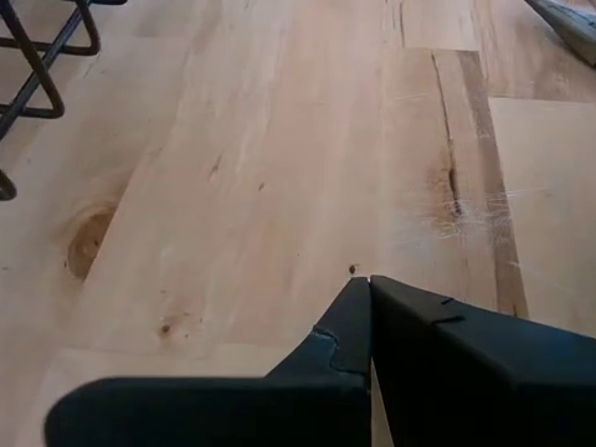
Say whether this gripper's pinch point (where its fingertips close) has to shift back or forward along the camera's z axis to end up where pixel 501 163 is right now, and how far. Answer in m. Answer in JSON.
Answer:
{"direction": "forward", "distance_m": 0.024}

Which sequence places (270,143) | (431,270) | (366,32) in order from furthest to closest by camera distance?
(366,32)
(270,143)
(431,270)

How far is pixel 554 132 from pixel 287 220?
0.337 ft

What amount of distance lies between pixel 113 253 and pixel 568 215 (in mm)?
140

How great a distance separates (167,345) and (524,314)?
0.315ft

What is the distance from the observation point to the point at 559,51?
0.161m

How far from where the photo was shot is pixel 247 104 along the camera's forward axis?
0.153 meters

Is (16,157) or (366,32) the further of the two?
(366,32)

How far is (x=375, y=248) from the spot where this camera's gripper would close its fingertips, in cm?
1.7

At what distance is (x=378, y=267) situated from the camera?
0.115 meters

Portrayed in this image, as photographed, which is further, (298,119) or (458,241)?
(298,119)

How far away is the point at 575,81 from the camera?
0.496 ft

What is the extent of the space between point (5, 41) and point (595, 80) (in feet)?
0.776

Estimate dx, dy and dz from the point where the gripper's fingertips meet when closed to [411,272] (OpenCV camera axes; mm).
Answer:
(12, -6, 6)

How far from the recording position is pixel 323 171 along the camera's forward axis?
0.442ft

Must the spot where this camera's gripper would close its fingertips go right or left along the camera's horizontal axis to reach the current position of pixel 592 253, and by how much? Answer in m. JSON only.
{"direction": "right", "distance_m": 0.068}

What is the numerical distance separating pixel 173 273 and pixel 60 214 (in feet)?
0.143

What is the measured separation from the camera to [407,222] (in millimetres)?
123

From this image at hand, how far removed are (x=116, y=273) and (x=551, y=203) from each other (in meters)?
0.135

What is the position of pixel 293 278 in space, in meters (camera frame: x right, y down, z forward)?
(-0.001, 0.016, 0.115)

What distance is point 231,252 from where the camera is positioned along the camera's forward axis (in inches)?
4.76

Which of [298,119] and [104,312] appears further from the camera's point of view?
[298,119]

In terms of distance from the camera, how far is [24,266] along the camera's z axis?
0.122m

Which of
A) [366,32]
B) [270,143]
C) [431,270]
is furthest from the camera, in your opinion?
[366,32]

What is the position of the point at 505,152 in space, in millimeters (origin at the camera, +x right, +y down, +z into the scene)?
(73, -25, 135)

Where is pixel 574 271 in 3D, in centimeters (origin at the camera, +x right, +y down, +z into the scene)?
(8.1, 1.4, 11.0)

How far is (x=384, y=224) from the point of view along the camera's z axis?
0.123 meters
